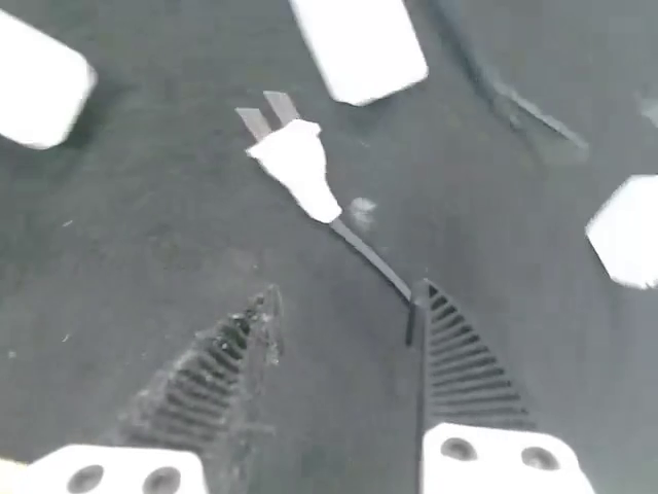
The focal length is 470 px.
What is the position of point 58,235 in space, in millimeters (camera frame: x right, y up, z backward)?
(-94, 2, -167)

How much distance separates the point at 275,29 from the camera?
187 mm

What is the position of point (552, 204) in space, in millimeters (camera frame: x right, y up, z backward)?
(122, 19, -249)

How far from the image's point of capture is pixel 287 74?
19.0 centimetres

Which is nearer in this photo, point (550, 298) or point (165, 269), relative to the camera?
point (165, 269)

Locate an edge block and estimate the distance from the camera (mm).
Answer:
(626, 241), 263 mm

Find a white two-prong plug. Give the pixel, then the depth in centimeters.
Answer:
(294, 160), 19.6 centimeters

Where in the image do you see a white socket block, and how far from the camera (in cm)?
[361,41], 18.3 cm

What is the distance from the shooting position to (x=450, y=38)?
21.6 cm

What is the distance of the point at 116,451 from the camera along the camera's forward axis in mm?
75

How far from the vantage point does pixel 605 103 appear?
0.255 meters

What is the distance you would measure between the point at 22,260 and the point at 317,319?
115 millimetres

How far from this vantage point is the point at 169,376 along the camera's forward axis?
9.4cm

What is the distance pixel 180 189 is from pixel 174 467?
0.125 m

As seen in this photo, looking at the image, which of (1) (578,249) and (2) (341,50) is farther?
(1) (578,249)

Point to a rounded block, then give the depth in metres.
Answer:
(37,93), 0.145 metres

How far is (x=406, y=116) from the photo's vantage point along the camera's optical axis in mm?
213

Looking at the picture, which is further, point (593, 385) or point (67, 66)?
point (593, 385)

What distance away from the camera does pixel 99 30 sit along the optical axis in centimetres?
16.5

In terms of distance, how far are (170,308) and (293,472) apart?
0.312 ft

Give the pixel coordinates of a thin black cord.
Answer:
(369, 258)

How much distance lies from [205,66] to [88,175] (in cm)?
5.9
